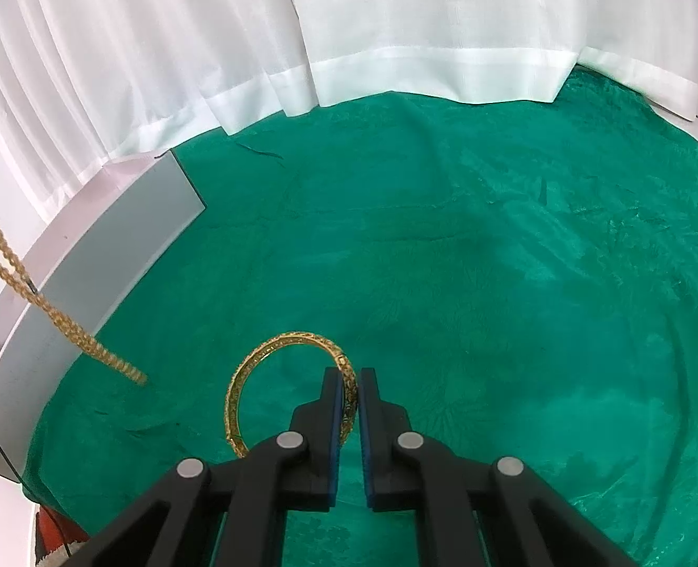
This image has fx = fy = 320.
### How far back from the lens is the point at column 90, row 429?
Roughly 8.4 in from the viewpoint.

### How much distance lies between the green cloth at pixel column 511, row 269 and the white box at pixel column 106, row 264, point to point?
About 15.4 in.

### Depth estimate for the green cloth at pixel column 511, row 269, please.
Somewhere near 8.4 in.

